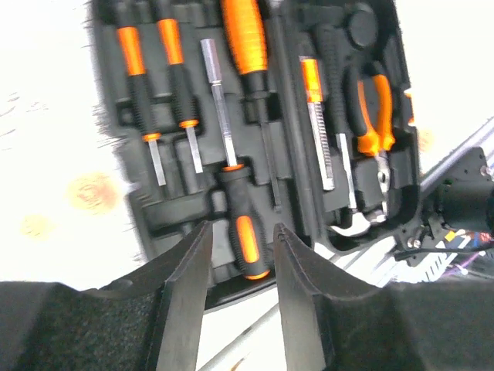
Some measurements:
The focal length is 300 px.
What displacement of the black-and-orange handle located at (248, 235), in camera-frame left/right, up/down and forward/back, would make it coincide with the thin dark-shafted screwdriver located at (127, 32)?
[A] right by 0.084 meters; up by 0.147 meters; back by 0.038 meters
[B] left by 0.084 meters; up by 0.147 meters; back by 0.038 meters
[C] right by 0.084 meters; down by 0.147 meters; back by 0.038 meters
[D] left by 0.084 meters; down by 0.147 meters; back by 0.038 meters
B
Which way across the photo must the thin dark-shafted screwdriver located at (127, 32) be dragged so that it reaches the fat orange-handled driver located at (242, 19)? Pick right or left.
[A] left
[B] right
B
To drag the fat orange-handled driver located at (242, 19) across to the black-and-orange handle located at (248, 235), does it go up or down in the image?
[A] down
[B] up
A
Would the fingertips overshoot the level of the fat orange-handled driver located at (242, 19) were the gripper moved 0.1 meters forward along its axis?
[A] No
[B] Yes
A
